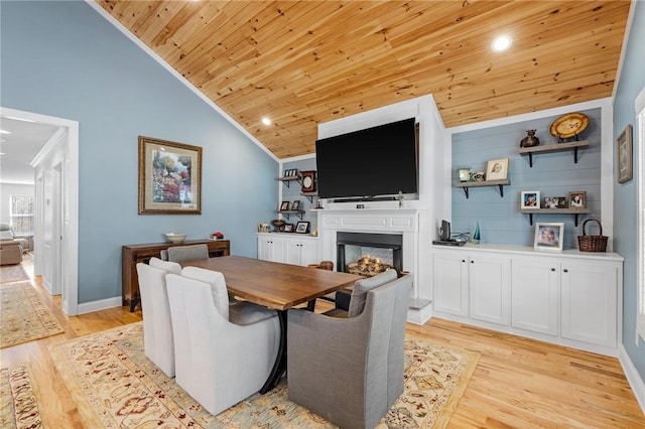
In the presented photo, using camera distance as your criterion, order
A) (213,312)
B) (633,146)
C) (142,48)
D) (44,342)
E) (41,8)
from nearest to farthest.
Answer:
(213,312), (633,146), (44,342), (41,8), (142,48)

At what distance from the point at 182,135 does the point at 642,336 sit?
5.44 meters

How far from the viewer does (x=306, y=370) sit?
69.1 inches

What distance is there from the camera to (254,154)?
557cm

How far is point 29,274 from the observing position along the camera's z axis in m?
5.87

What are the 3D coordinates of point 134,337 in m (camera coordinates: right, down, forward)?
(-1.85, 1.22, 2.84)

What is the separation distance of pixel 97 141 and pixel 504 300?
5.19 m

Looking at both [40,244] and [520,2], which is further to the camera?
[40,244]

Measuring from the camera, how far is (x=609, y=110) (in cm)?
290

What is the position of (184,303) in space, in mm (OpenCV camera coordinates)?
(-852, 553, 1788)

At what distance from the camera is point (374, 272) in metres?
3.97

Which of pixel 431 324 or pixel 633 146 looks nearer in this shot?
pixel 633 146

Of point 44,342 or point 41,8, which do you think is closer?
point 44,342

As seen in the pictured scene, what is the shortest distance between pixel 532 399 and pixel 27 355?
13.1 feet

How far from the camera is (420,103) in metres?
3.50

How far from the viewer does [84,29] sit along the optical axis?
3594 millimetres

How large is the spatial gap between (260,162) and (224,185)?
93 centimetres

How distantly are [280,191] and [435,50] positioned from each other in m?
3.98

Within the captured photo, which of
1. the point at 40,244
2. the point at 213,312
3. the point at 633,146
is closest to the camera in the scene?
the point at 213,312

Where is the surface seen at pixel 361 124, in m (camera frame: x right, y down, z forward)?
(0.55, -1.28, 4.09)

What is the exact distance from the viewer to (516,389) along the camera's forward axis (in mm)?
2061

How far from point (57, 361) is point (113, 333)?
558 millimetres

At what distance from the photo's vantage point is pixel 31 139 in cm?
467
